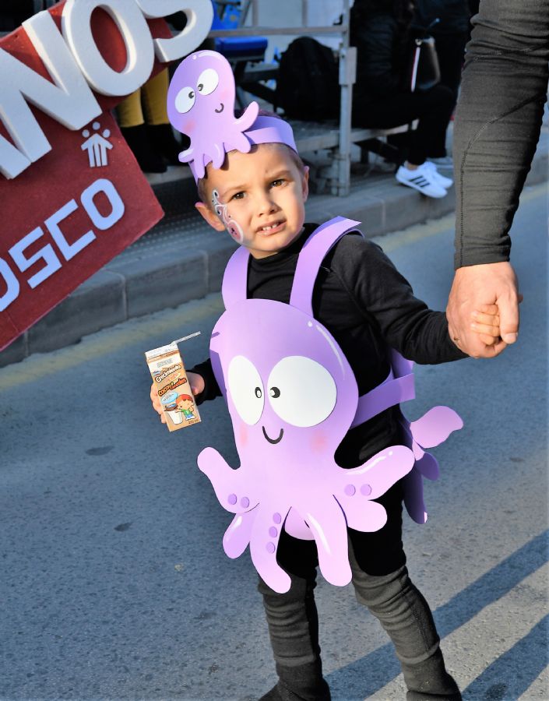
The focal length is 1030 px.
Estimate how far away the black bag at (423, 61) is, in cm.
696.9
